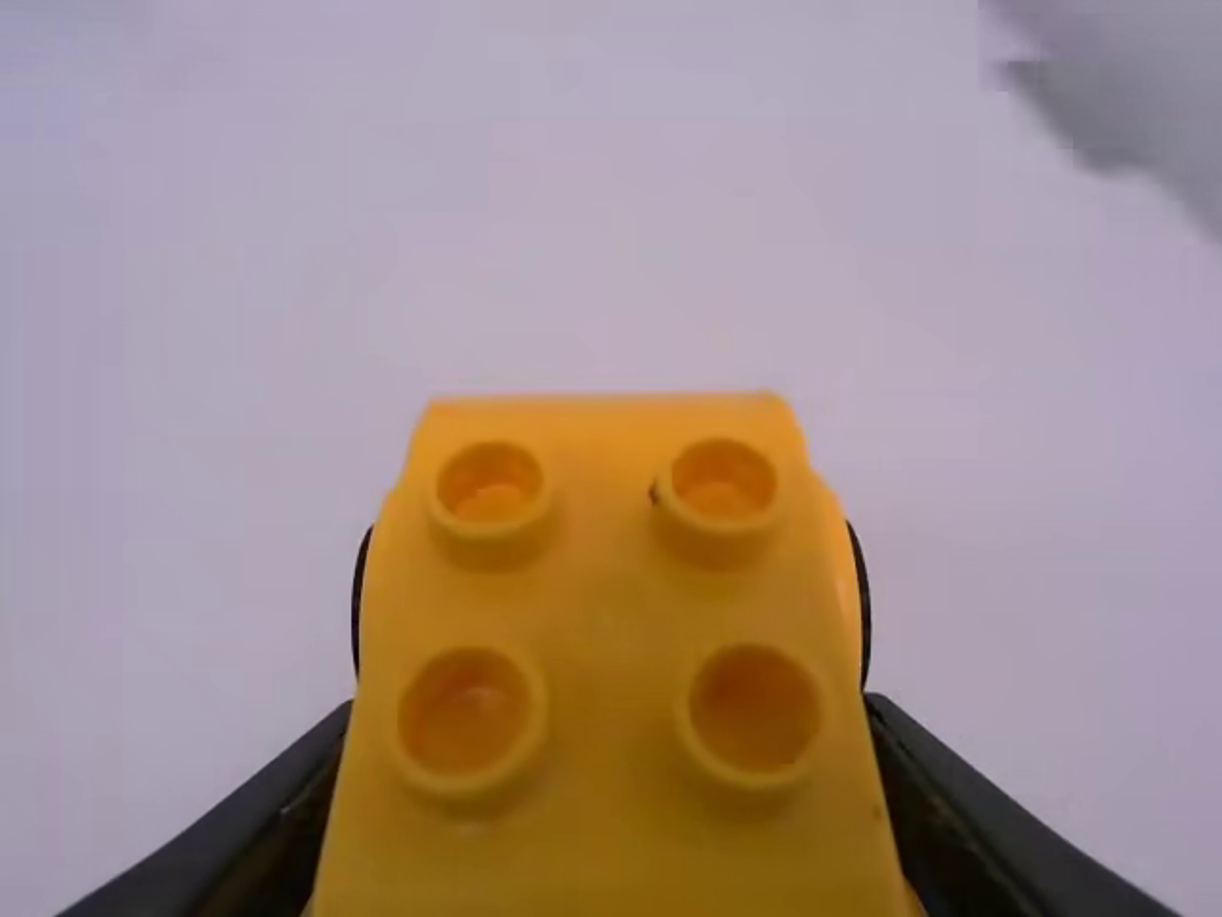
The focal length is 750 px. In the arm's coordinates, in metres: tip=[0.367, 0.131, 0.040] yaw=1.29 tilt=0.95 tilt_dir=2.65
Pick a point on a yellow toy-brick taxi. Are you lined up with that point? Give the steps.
Yellow toy-brick taxi: at (611, 633)
Where the gripper would land if it went straight down: (618, 742)
Gap right in the image: about -0.011 m
Gap up in the image: about 0.004 m
Image right, in the arm's axes = (cos(yaw), sin(yaw)) = (cos(1.29), sin(1.29)) = (0.277, 0.961)
Image up, in the arm's axes = (-sin(yaw), cos(yaw)) = (-0.961, 0.277)
Move = gap right * image right + gap up * image up = -0.011 * (0.277, 0.961) + 0.004 * (-0.961, 0.277) = (-0.007, -0.009) m
New position = tip + move = (0.367, 0.131) + (-0.007, -0.009) = (0.360, 0.122) m
Length of the move = sqrt((-0.007)^2 + (-0.009)^2) = 0.011 m
Lined up (within 0.02 m)? 0.011 < 0.02, so yes
